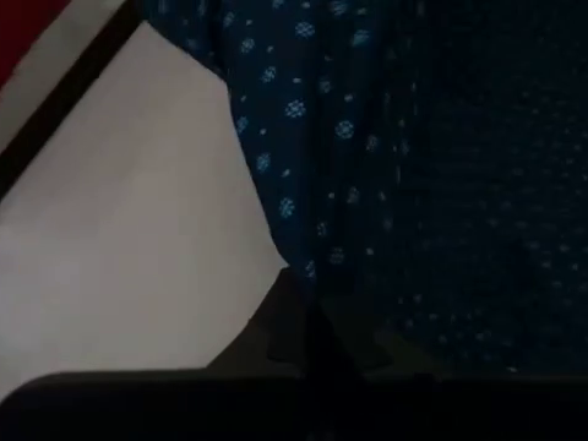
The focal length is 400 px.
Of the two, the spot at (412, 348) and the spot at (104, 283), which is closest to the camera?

spot at (412, 348)

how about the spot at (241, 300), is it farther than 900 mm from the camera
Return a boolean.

False

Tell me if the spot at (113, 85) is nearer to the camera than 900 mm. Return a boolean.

True

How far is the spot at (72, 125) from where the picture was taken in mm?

435

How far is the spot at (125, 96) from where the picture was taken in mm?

447

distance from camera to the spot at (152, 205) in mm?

413

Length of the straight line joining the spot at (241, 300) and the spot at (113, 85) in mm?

291

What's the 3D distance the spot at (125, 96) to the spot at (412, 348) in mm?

467

